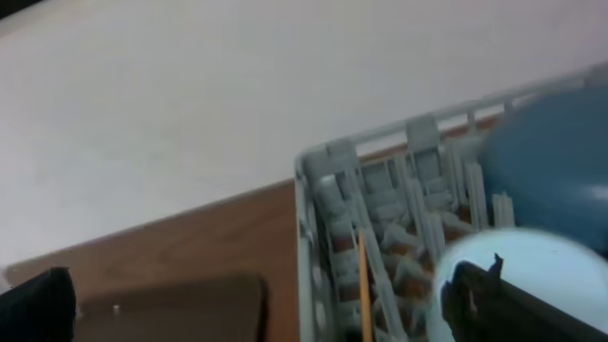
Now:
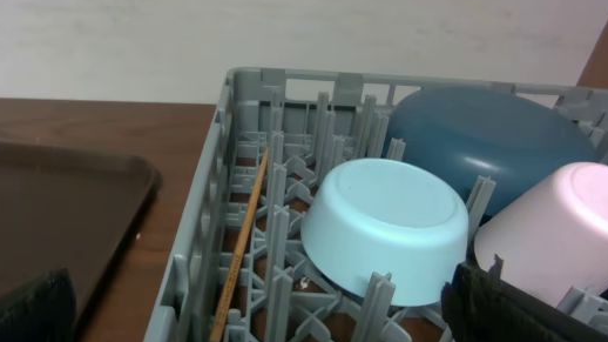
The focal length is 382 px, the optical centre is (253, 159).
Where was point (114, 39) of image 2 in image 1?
[184, 155]
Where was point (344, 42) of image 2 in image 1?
[399, 77]
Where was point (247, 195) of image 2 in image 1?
[356, 290]
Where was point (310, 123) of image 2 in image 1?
[393, 178]
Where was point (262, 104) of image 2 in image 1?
[337, 175]
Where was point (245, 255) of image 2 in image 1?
out of view
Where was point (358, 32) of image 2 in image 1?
[410, 61]
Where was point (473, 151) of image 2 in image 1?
[600, 184]
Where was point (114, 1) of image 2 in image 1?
[173, 124]
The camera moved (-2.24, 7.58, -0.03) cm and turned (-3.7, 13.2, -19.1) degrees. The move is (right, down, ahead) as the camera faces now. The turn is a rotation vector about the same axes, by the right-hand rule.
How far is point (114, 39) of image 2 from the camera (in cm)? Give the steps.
Match in image 1: (184, 155)
Lens distortion: small
Without the rotation = (184, 155) rotated by (3.7, -13.2, 19.1) degrees = (98, 90)
Shift in y = 90 - 39 = 51 px
Pixels from centre = 90 - 159 = -69 px
Depth = (focal length * move down - pixels from centre * move ahead) / shift = (382 * 7.58 - (-69) * (-0.03)) / 51 = (2895.56 - 2.07) / 51 = 2893.49 / 51 = 56.7 cm
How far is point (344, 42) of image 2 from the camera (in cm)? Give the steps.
Match in image 1: (399, 77)
Lens distortion: small
Without the rotation = (399, 77) rotated by (3.7, -13.2, 19.1) degrees = (329, 93)
Shift in y = 93 - 42 = 51 px
Pixels from centre = 93 - 159 = -66 px
Depth = (focal length * move down - pixels from centre * move ahead) / shift = (382 * 7.58 - (-66) * (-0.03)) / 51 = (2895.56 - 1.98) / 51 = 2893.58 / 51 = 56.7 cm
